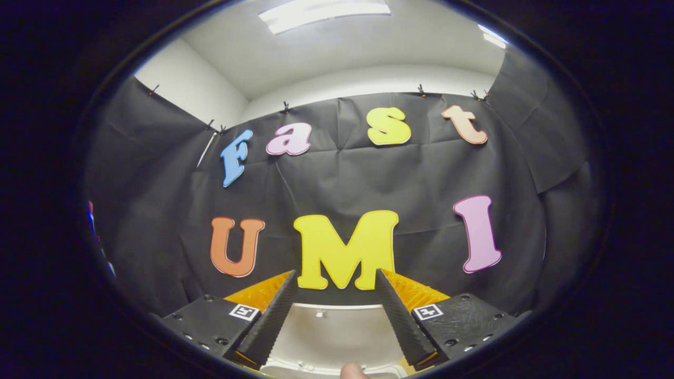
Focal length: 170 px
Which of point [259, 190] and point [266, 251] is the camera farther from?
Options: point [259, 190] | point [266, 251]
point [259, 190]
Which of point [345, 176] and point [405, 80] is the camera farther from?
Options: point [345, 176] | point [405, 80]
point [405, 80]
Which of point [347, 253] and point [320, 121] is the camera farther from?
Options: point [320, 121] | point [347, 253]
point [320, 121]
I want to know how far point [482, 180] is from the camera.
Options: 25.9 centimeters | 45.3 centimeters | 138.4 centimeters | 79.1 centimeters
45.3 centimeters
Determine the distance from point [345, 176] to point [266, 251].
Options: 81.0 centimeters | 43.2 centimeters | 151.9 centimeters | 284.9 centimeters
43.2 centimeters
